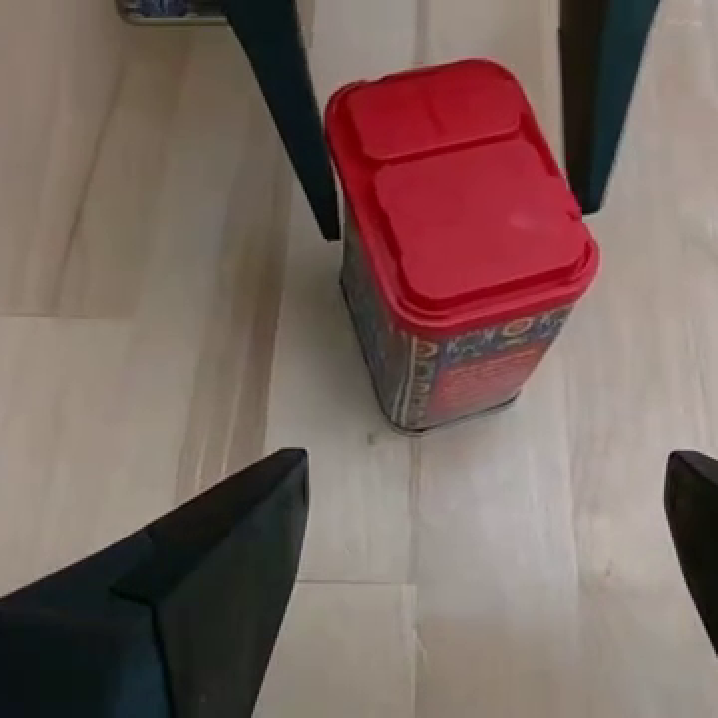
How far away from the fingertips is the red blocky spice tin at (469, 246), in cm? approx. 4.8 centimeters
